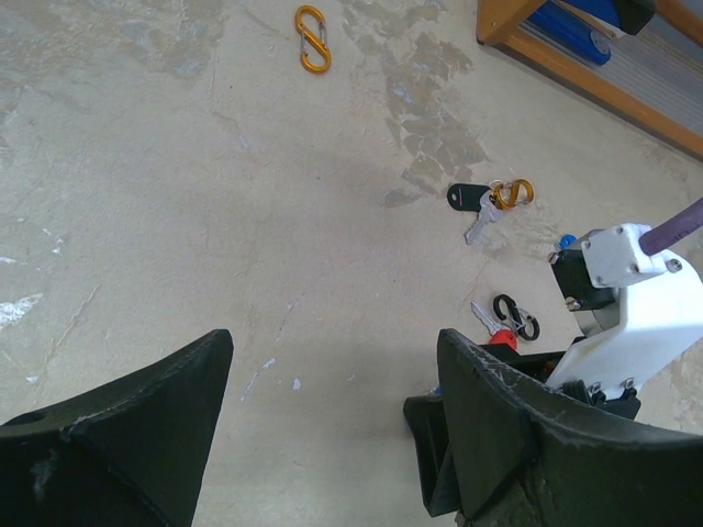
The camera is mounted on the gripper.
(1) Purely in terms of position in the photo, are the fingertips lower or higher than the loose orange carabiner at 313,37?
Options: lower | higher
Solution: lower
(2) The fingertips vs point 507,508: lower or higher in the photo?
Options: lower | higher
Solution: higher
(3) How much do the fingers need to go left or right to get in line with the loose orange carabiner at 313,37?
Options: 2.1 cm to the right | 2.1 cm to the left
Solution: 2.1 cm to the left
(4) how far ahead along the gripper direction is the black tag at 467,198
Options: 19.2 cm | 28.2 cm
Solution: 19.2 cm
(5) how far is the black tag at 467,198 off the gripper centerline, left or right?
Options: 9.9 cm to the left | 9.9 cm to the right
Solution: 9.9 cm to the right
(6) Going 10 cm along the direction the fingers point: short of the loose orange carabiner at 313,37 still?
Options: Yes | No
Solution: Yes
